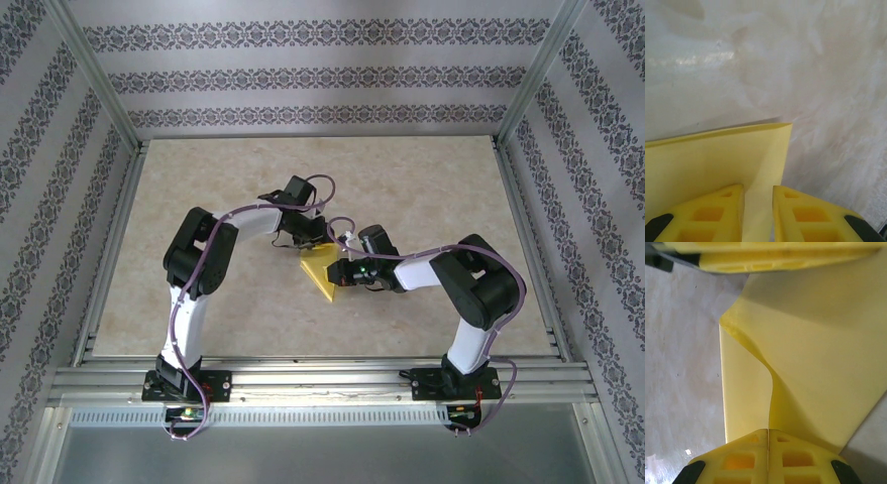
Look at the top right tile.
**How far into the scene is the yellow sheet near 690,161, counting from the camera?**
Approximately 7.5 cm

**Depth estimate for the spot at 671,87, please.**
Approximately 6.5 cm

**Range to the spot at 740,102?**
Approximately 8.5 cm

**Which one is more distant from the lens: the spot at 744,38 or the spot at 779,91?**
The spot at 779,91

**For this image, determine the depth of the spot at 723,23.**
Approximately 7.0 cm

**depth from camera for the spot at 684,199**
Approximately 7.9 cm

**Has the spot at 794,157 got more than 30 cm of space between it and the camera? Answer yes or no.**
No

